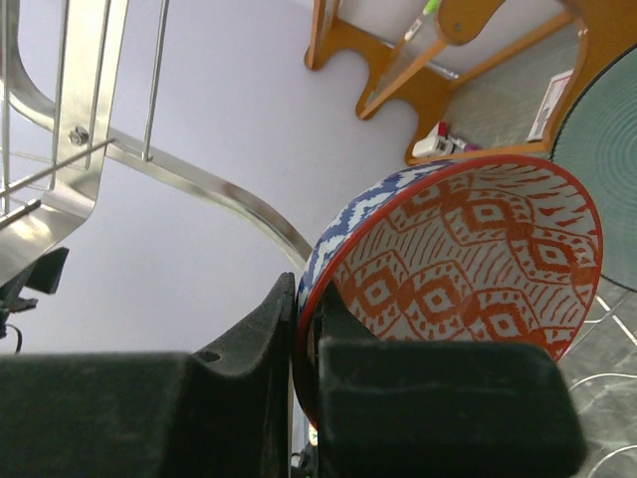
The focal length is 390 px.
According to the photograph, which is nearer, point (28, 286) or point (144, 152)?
point (144, 152)

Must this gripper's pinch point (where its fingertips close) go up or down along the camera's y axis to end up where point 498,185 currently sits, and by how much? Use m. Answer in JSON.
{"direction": "up", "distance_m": 0.035}

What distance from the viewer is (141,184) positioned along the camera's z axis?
81.6cm

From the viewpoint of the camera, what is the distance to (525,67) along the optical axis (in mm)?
532

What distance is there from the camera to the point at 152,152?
0.23 metres

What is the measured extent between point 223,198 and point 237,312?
2.252 ft

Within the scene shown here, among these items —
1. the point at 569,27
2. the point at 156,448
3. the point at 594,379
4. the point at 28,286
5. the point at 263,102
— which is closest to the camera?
the point at 156,448

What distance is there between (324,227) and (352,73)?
0.32 metres

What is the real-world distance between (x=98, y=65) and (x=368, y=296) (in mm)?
174

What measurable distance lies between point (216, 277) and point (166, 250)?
0.12 metres

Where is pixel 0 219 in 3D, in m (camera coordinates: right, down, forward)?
(-0.176, -0.009, 0.209)

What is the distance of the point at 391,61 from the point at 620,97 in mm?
684

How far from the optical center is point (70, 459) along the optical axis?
0.095 ft

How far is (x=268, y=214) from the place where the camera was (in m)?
0.24

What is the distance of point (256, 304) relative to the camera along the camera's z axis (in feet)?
2.88

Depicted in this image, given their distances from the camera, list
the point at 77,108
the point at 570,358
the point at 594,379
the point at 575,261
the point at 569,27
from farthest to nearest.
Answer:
the point at 569,27 > the point at 570,358 > the point at 594,379 > the point at 77,108 > the point at 575,261

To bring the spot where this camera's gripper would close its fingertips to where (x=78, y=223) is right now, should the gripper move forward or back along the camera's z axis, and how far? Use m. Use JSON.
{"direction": "forward", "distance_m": 0.084}

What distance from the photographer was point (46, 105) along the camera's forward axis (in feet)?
0.73

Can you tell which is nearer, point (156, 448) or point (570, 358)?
point (156, 448)

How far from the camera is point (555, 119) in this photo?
34.2 centimetres

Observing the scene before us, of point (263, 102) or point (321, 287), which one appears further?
point (263, 102)

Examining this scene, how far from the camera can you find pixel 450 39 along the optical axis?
1.062 ft

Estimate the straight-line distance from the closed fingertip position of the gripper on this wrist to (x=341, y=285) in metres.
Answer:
0.01

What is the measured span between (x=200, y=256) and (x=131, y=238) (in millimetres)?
150

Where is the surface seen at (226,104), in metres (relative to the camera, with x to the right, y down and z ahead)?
(-0.203, -0.269, 0.795)

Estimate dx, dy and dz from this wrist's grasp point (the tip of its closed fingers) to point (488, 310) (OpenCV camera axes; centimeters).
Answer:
(7.3, 1.5, 1.9)

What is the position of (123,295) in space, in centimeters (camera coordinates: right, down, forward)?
(-44.6, 13.0, 85.7)
